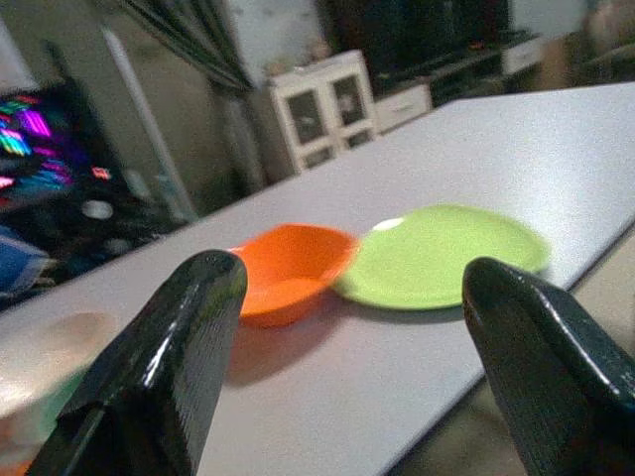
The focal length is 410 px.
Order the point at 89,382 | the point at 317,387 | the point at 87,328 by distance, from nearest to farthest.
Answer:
the point at 89,382 → the point at 317,387 → the point at 87,328

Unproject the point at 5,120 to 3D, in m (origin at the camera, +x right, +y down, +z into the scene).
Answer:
(-0.865, -0.319, 1.093)

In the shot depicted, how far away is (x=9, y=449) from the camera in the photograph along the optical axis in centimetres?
33.2

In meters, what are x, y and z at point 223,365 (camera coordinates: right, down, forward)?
(-0.022, 0.028, 0.090)

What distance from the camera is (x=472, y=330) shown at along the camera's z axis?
0.100m

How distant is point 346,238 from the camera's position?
0.466 m

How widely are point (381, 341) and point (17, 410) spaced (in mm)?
301

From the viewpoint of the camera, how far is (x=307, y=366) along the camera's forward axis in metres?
0.365

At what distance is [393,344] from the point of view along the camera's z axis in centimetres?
36.0

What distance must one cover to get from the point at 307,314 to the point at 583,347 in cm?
37.9

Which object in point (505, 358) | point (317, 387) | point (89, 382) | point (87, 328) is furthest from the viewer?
point (87, 328)

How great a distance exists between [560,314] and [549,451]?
2.3 centimetres

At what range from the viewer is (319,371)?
1.166ft

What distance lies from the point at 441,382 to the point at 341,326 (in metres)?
0.121

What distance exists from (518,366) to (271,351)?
0.344 m

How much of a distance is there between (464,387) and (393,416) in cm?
5.7

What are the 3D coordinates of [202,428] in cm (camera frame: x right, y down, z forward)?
(-2.3, 3.6, 7.7)

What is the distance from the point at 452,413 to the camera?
0.949 ft

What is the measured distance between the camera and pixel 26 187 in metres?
1.142

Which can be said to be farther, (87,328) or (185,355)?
(87,328)

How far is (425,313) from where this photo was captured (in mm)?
387

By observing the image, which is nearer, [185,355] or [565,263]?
[185,355]

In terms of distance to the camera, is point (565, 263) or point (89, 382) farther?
point (565, 263)
